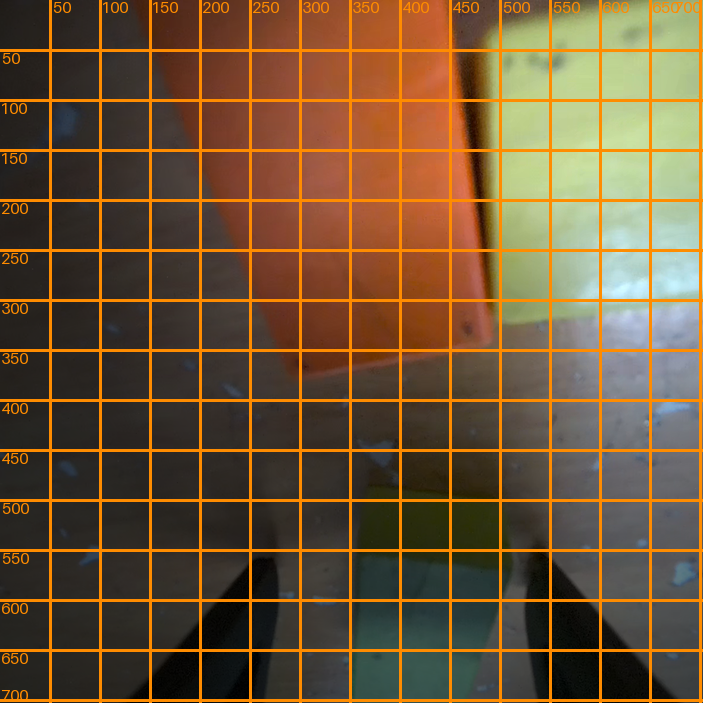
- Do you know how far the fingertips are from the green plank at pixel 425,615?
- 0.019 m
